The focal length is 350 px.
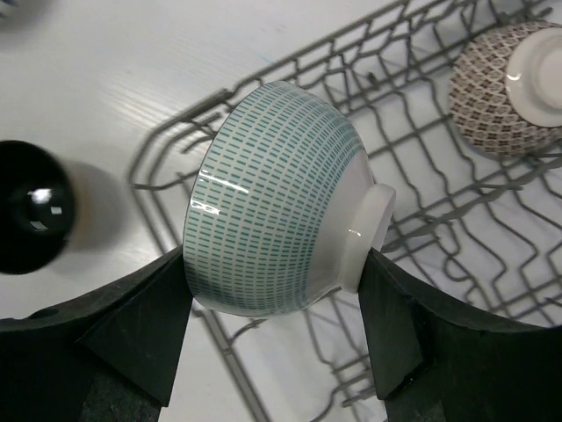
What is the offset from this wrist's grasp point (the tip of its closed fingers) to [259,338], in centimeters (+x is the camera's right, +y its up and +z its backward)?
(-2.3, -10.9, -19.1)

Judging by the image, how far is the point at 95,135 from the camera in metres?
0.34

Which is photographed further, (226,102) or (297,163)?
(226,102)

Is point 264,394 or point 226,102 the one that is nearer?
point 226,102

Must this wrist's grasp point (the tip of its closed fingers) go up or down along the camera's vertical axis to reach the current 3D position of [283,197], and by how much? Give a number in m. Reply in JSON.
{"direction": "up", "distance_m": 0.022}

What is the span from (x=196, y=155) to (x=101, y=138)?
0.10 m

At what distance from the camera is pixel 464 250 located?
0.33 meters

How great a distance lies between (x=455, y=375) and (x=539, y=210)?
34.0 centimetres

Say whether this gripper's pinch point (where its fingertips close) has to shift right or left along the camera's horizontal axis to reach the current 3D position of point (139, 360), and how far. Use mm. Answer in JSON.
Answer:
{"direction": "left", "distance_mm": 35}

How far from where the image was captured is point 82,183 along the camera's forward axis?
0.33 meters

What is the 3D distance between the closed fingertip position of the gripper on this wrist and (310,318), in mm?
208

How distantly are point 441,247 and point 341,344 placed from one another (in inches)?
5.29

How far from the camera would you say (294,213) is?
11.7cm

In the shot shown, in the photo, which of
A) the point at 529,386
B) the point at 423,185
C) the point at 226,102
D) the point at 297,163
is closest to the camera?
the point at 529,386

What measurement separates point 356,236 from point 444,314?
2.13 inches

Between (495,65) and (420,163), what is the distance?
0.10 meters

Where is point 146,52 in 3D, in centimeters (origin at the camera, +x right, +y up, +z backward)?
(-14.0, 15.5, -33.8)

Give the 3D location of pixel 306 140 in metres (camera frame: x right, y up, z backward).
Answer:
(0.006, 0.024, -0.122)

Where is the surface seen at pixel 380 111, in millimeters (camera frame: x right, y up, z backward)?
(89, 94, -330)

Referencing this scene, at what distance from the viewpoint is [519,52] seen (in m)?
0.26

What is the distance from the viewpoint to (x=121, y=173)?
341mm

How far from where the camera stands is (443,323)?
68mm

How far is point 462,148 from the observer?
12.90 inches

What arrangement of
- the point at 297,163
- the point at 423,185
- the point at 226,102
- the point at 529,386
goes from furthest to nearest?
the point at 423,185
the point at 226,102
the point at 297,163
the point at 529,386

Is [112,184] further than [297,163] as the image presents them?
Yes

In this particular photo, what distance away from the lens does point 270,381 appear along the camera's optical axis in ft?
1.12

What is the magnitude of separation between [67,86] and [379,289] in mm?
371
